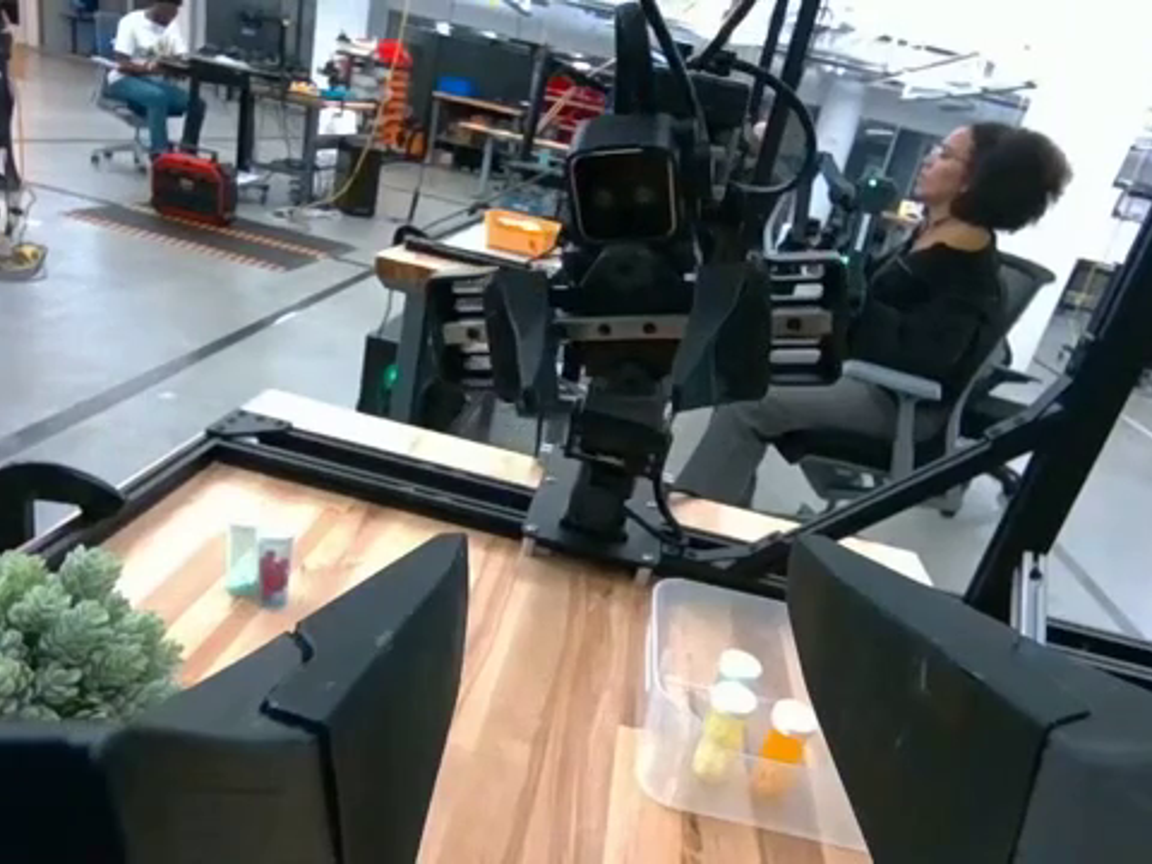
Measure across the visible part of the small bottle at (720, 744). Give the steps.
True size ≈ 6.1 cm
Edge pixels: (710, 782), (737, 682)
Size in the image = √((737 - 710)² + (782 - 682)²) = 104 px
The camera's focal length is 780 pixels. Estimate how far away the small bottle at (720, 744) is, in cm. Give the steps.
Distance from the camera = focal length × true size / size in the image = 780 × 6.1 / 104 = 45.8 cm
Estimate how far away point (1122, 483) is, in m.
3.807
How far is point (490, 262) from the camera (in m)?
1.785
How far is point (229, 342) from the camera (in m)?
3.207
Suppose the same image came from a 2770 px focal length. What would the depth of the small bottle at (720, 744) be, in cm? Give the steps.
Distance from the camera = focal length × true size / size in the image = 2770 × 6.1 / 104 = 162.5 cm
